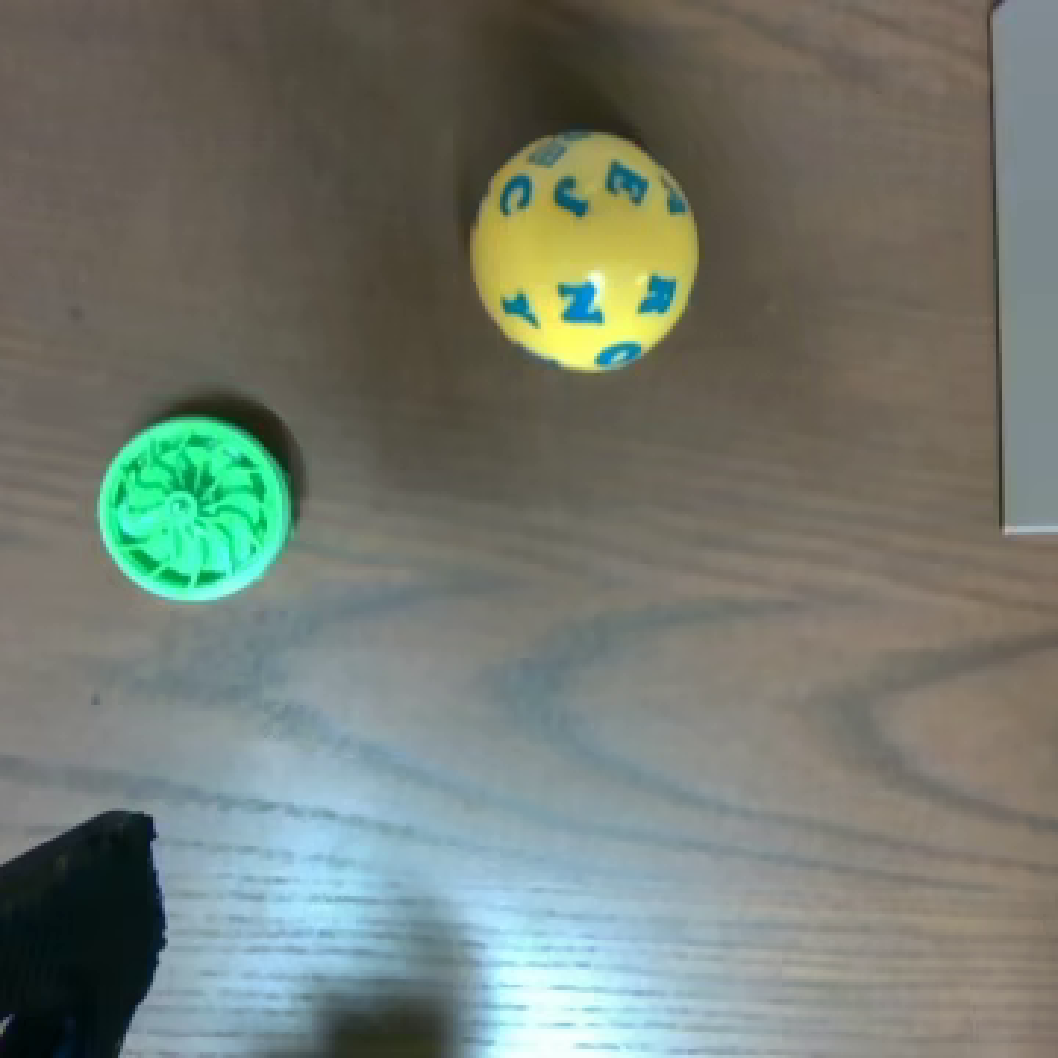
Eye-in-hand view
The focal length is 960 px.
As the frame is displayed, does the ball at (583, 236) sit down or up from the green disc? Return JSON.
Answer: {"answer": "up"}
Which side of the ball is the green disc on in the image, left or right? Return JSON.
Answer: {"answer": "left"}
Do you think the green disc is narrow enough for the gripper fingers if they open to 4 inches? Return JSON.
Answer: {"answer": true}
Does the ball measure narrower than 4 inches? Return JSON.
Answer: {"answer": true}
